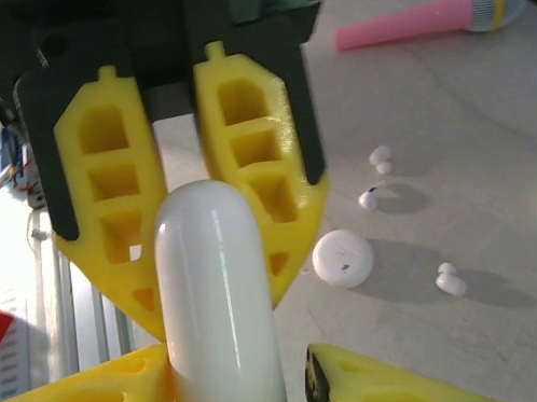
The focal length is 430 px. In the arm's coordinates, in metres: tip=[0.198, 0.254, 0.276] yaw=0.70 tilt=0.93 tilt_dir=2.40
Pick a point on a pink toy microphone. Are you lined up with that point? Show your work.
Pink toy microphone: at (493, 0)
Spot straight below the gripper: (242, 367)
Error right in the picture ≈ 0.208 m
Error up in the picture ≈ 0.339 m
Picture right, in the arm's axes = (cos(yaw), sin(yaw)) = (cos(0.70), sin(0.70)) = (0.765, 0.644)
Picture up, in the arm's axes = (-sin(yaw), cos(yaw)) = (-0.644, 0.765)
Move = error right × picture right + error up × picture up = 0.208 × (0.765, 0.644) + 0.339 × (-0.644, 0.765) = (-0.059, 0.393) m
Target = tip + move = (0.198, 0.254) + (-0.059, 0.393) = (0.139, 0.647) m
Distance to move = √((-0.059)² + 0.393²) = 0.397 m
Lined up (within 0.02 m)? 0.397 ≥ 0.02, so no
